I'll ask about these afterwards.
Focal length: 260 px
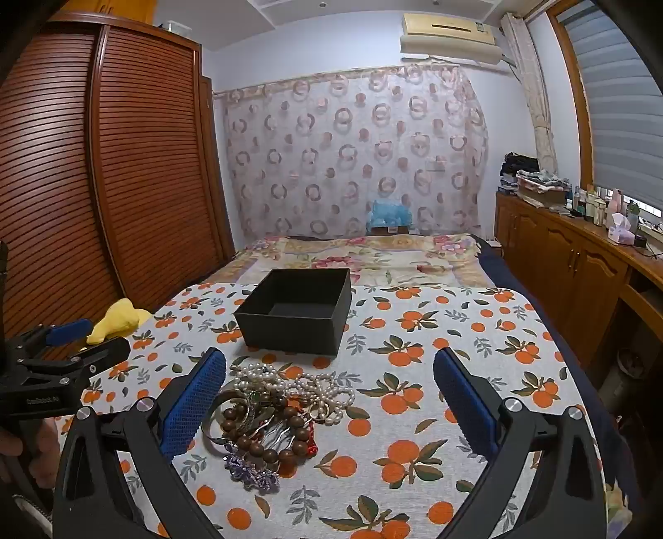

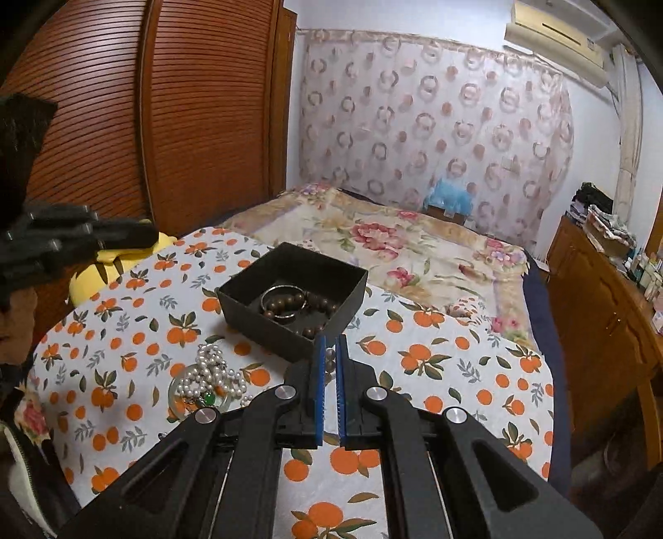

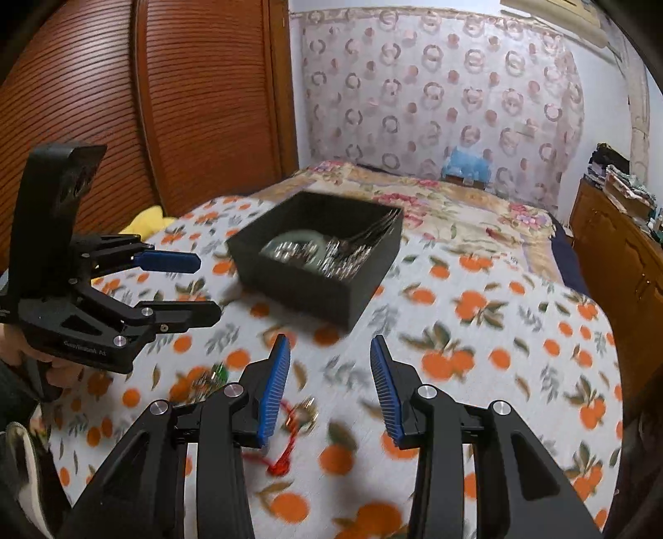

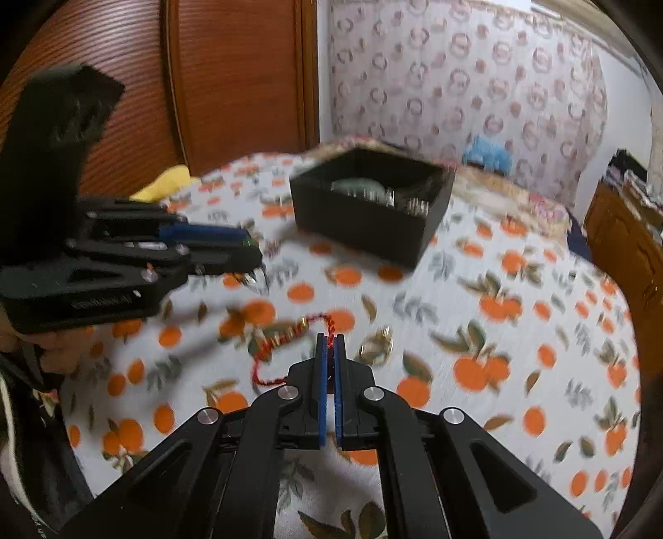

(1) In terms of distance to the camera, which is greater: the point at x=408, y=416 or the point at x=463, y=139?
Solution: The point at x=463, y=139.
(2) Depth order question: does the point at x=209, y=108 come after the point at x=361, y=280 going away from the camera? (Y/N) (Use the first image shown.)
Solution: Y.
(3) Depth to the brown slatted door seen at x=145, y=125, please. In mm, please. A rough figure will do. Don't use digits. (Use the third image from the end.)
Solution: Five hundred ninety-seven millimetres.
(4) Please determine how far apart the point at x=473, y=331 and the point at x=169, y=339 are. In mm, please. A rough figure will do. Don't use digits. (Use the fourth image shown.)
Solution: Two hundred thirty-one millimetres.
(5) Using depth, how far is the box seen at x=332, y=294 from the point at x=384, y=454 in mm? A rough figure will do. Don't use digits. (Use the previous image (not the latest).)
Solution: One hundred eighteen millimetres.
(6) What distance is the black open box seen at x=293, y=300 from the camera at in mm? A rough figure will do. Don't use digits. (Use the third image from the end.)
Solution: Three hundred twenty-two millimetres.
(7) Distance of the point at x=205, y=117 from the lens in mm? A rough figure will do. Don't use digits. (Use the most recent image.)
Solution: Seven hundred forty-one millimetres.
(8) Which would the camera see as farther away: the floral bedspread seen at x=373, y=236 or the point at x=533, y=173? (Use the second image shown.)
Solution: The point at x=533, y=173.
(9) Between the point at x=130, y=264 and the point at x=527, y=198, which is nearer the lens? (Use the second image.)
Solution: The point at x=130, y=264.
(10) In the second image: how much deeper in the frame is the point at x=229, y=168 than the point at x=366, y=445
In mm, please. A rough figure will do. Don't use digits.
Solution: One thousand twenty-two millimetres.
